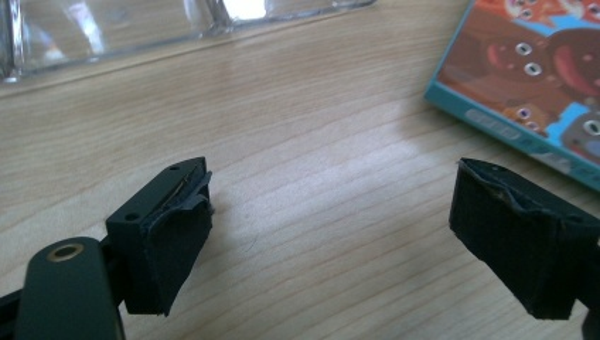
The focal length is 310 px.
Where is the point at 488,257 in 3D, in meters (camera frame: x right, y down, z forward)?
(0.048, 0.022, 0.078)

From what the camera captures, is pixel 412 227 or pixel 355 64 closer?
pixel 412 227

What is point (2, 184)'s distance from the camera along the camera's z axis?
0.105 meters

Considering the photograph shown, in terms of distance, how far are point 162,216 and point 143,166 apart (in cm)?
5.3

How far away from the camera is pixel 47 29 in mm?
129

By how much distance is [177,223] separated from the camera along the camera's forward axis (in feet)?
0.236

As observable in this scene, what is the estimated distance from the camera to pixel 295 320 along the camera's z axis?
9.7cm

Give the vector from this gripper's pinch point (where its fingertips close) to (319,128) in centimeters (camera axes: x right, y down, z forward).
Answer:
(-0.2, -1.9, 1.1)

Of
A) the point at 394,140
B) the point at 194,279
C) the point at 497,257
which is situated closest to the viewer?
the point at 497,257

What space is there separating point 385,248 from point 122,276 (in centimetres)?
8.0

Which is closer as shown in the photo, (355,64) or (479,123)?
(479,123)

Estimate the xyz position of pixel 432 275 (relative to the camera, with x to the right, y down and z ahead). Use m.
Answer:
(0.046, 0.036, 0.105)

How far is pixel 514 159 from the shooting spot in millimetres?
124

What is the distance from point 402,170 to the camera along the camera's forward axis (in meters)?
0.119

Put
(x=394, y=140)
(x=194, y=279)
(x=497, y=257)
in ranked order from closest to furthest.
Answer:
(x=497, y=257), (x=194, y=279), (x=394, y=140)

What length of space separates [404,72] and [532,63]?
0.156 feet

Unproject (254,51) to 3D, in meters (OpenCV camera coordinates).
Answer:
(-0.020, -0.052, 0.134)

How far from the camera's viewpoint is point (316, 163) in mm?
117

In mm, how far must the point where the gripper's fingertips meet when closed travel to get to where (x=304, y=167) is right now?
9

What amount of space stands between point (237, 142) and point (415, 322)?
0.088 m

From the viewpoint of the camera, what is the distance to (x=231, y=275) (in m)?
0.100

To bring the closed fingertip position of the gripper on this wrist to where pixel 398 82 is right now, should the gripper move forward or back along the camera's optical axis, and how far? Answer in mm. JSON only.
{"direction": "forward", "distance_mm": 23}

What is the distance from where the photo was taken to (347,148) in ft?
0.395

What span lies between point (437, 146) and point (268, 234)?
76mm

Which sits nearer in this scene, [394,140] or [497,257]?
[497,257]

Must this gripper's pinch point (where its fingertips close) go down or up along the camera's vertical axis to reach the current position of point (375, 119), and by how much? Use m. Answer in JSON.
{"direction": "up", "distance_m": 0.023}
